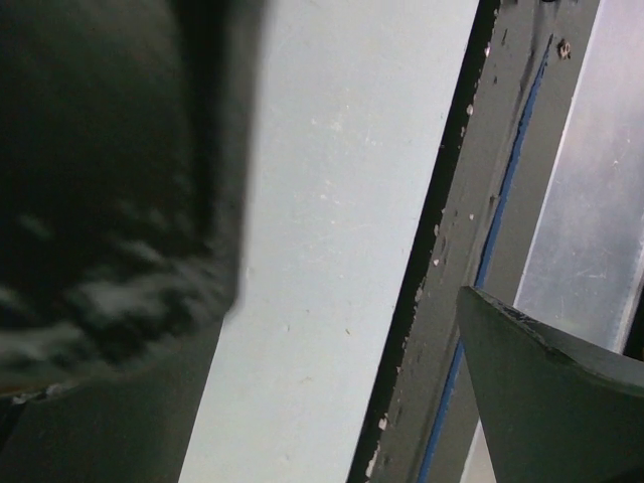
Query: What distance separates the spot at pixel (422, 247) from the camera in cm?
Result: approximately 23.1 cm
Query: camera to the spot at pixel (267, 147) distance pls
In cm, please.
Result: approximately 15.6 cm
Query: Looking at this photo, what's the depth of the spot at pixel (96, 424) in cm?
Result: approximately 8.0 cm
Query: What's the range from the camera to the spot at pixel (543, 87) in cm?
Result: approximately 27.0 cm
